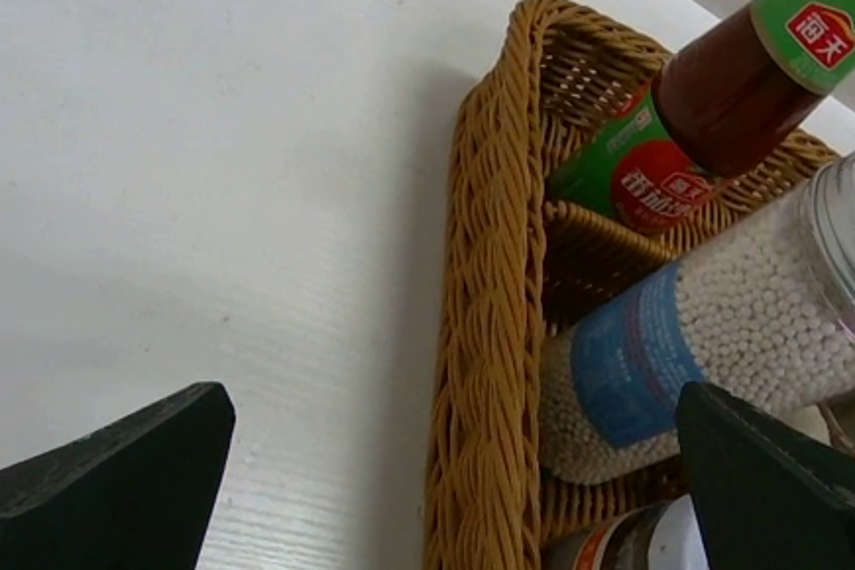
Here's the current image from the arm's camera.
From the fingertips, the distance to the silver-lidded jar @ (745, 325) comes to 99mm.
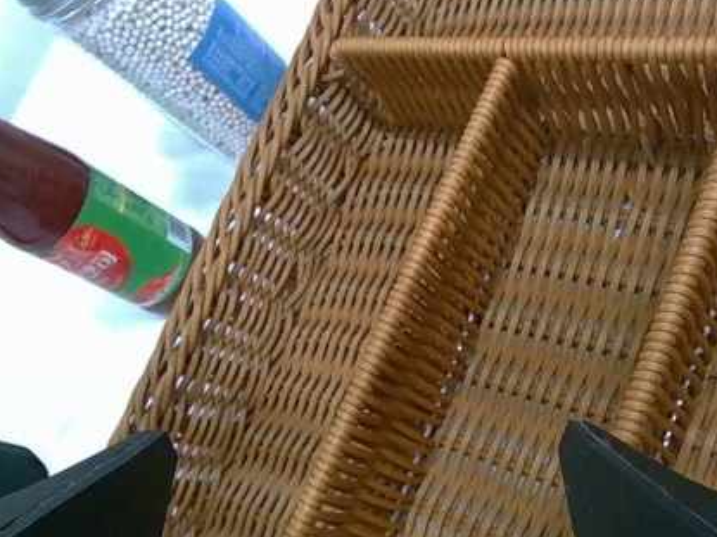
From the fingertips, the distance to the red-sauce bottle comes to 231mm.
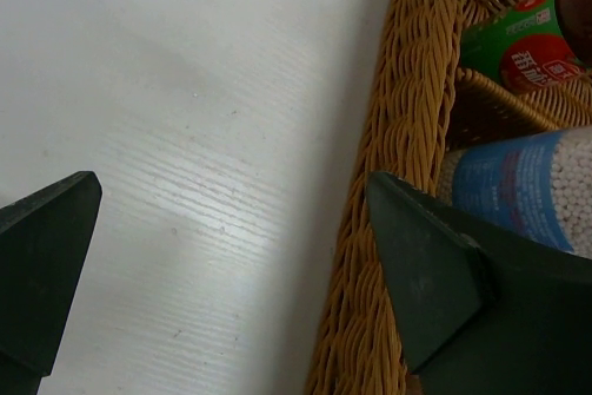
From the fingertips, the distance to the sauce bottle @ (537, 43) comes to 193mm.
